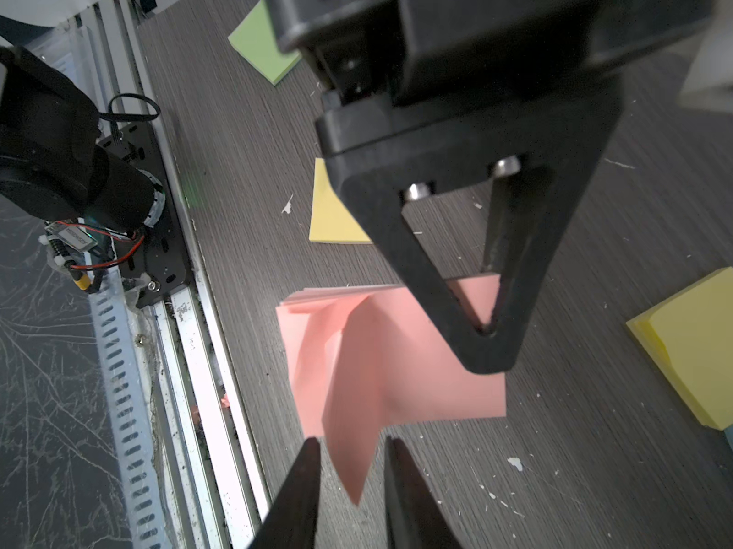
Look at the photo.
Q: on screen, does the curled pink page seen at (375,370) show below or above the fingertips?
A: In the photo, the curled pink page seen at (375,370) is above the fingertips.
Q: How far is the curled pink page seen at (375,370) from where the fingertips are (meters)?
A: Something like 0.025 meters.
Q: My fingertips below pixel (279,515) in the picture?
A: No.
